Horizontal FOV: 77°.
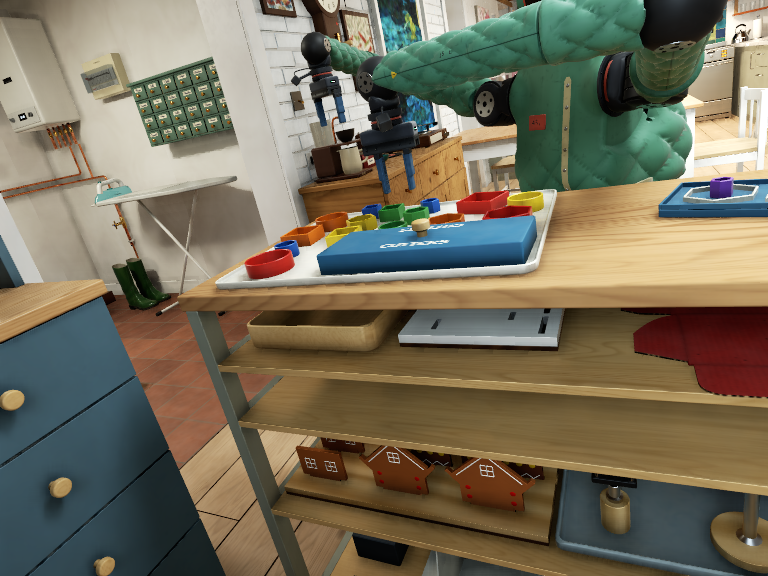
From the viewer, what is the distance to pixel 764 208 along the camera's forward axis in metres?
0.629

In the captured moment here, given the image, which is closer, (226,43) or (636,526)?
(636,526)

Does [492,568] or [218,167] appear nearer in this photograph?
[492,568]

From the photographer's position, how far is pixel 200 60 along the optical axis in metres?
2.870

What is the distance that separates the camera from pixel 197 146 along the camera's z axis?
334.5 centimetres

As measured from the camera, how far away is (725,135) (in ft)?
18.089

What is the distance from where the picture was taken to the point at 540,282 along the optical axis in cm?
58.4

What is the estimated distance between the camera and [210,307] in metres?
0.820

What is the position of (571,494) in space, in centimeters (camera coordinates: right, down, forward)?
(34.2, 37.6, 87.5)

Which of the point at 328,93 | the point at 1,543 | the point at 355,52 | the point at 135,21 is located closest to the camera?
the point at 1,543

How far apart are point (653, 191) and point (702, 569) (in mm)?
600

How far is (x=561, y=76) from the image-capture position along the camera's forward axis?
1.254 metres

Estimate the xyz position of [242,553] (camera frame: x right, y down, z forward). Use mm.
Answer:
(-406, 762, 1377)

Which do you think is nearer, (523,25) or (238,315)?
(523,25)

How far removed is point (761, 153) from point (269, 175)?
2799mm

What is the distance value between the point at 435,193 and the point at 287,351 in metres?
1.929

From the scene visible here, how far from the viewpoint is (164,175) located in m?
3.577

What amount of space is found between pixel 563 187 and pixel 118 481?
1275 mm

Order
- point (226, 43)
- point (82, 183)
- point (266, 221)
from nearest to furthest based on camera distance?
point (226, 43)
point (266, 221)
point (82, 183)

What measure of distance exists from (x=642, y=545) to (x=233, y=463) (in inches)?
55.76

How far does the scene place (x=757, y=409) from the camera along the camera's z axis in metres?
0.681

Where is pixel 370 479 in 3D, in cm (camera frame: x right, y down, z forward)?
(-2.8, 39.7, 99.6)

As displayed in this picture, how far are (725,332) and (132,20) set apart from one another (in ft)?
12.242
